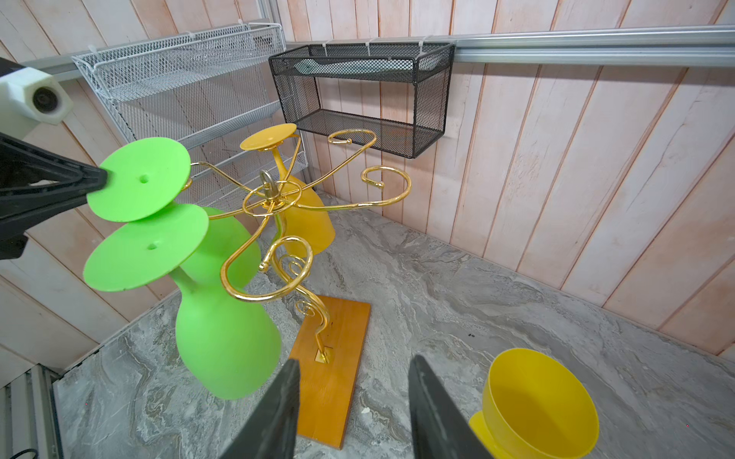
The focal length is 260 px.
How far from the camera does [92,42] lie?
432mm

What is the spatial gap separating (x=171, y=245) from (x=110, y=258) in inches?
1.46

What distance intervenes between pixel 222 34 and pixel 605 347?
2.868 ft

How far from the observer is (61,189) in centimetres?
18.4

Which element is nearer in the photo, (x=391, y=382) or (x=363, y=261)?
(x=391, y=382)

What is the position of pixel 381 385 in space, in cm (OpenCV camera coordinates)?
(4.7, 23.9, 41.1)

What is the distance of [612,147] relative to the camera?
37.2cm

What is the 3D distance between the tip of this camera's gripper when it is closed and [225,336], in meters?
0.174

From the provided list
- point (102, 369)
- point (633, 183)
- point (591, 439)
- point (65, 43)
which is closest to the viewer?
point (591, 439)

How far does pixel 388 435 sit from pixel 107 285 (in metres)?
0.379

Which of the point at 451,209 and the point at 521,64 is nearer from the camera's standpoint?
the point at 521,64

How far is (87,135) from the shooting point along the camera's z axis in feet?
1.528

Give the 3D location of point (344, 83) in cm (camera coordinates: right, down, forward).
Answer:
(-2.0, -31.9, 61.6)

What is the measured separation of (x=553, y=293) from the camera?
0.491 meters

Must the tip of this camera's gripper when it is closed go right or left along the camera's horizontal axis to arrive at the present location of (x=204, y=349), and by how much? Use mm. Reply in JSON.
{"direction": "left", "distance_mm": 128}

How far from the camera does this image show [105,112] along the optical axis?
1.558 ft

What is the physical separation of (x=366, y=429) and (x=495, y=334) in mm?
262

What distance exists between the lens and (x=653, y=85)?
1.053 ft

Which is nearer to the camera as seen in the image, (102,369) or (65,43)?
(65,43)

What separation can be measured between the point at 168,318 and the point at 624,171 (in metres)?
0.860

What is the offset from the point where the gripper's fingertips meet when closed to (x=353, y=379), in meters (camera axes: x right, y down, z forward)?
(0.000, 0.174, 0.308)

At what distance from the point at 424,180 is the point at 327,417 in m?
0.478

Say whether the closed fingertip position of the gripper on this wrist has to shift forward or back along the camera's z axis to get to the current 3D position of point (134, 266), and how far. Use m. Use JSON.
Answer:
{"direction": "forward", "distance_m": 0.064}

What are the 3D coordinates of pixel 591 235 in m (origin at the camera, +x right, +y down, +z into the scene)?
(0.412, 0.015, 0.441)

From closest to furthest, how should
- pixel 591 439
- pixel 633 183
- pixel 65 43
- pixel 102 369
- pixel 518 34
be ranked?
pixel 591 439
pixel 518 34
pixel 633 183
pixel 65 43
pixel 102 369

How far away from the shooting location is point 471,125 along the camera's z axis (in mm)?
482

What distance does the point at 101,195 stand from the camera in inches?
7.60
